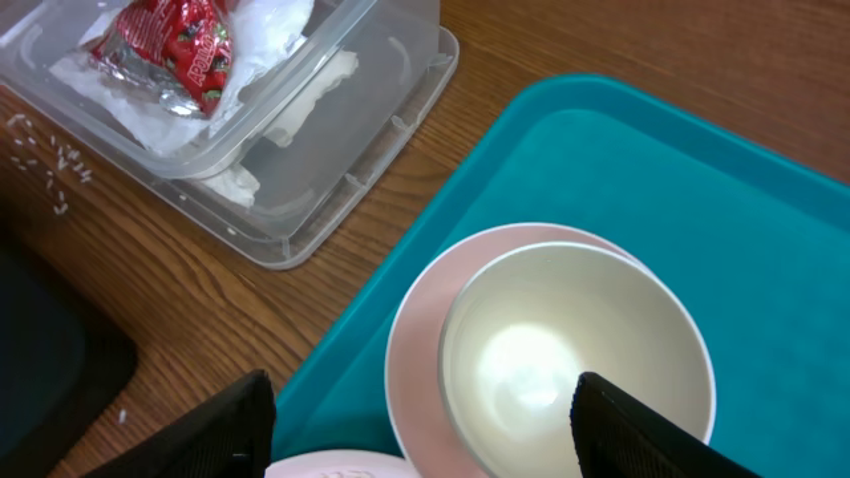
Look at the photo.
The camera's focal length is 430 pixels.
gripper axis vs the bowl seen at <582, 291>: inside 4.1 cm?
Nope.

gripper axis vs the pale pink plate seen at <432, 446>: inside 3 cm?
Nope.

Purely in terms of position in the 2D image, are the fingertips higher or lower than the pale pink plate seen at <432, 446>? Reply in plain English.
The fingertips are higher in the 2D image.

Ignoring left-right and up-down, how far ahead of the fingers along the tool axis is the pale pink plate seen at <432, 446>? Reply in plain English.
To be level with the pale pink plate seen at <432, 446>, the gripper must still advance 4.0 cm.

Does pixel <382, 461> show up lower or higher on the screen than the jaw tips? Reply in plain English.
In the picture, pixel <382, 461> appears lower than the jaw tips.

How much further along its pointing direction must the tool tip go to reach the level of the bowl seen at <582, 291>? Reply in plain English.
Along where the gripper points, the separation between its tips and the bowl seen at <582, 291> is 6.3 cm.

